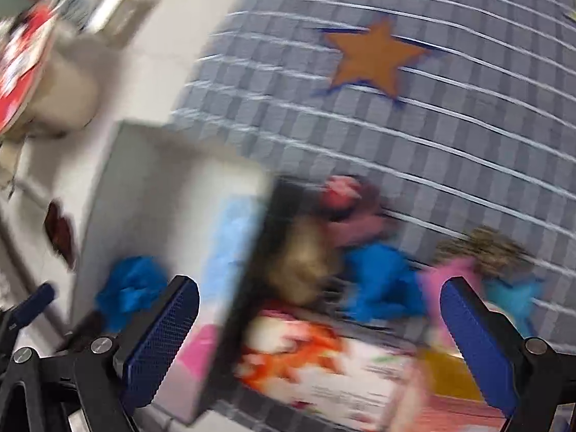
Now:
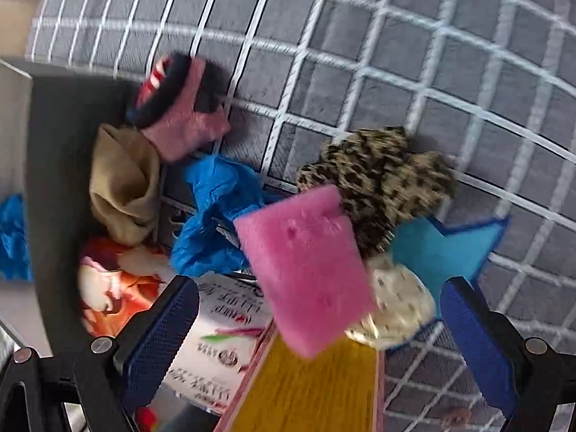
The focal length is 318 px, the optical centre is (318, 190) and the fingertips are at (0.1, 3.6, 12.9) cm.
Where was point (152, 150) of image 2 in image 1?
[329, 237]
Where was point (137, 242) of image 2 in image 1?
[305, 302]
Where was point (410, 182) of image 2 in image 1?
[496, 255]
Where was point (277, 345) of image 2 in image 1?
[435, 361]
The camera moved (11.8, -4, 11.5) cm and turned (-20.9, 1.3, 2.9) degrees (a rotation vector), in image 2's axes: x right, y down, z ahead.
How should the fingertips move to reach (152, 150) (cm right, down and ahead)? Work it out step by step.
In image 1: (329, 237)
Lens distortion: too large to triangulate
Depth by eye: about 18.3 cm
Right of the camera: about -10.7 cm
Down from the camera: about -2.6 cm
Offset = (right, down, depth) - fingertips = (-10.7, -2.6, 18.3) - (0.1, 3.6, 12.9) = (-10.8, -6.2, 5.4) cm
Between the fingers? no
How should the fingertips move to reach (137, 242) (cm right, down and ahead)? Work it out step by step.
In image 1: (305, 302)
Lens distortion: too large to triangulate
Depth by eye: about 20.4 cm
Right of the camera: about -13.3 cm
Down from the camera: about 3.8 cm
Offset = (right, down, depth) - fingertips = (-13.3, 3.8, 20.4) - (0.1, 3.6, 12.9) = (-13.4, 0.2, 7.5) cm
Between the fingers? no
